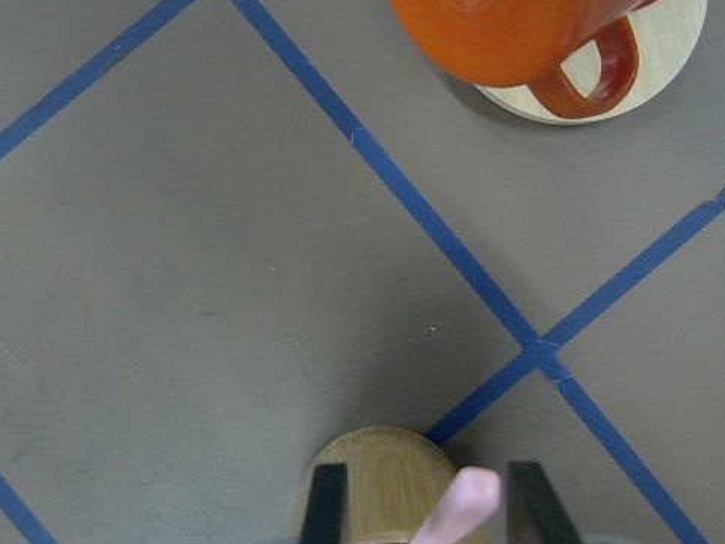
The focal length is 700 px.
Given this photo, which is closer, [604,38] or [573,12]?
[573,12]

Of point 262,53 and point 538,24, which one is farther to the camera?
point 262,53

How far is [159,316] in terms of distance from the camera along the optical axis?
334mm

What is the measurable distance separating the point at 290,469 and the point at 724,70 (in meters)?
0.28

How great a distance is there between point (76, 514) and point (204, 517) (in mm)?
60

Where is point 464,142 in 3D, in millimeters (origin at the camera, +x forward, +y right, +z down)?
(332, 49, -61)

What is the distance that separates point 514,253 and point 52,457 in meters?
0.24

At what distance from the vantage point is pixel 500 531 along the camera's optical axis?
0.34 meters

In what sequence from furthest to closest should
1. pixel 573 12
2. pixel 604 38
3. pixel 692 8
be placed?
1. pixel 692 8
2. pixel 604 38
3. pixel 573 12

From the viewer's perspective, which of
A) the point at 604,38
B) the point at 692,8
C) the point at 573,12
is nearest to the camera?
the point at 573,12

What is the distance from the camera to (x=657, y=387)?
334 millimetres

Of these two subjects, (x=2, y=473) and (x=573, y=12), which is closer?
(x=573, y=12)

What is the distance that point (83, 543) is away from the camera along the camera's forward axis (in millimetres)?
336

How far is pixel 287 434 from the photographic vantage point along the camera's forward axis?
1.099 feet

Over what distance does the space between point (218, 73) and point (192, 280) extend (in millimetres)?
99

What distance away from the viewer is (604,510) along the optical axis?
13.22 inches

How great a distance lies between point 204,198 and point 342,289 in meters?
0.08

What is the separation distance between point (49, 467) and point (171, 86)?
7.41 inches

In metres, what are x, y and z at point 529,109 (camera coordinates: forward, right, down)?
(0.319, 0.076, -0.074)

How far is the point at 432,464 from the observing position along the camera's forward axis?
29.3 centimetres

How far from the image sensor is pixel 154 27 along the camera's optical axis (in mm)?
331

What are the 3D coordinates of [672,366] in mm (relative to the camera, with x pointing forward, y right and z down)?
(334, 148, 45)

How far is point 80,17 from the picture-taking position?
33.1 centimetres
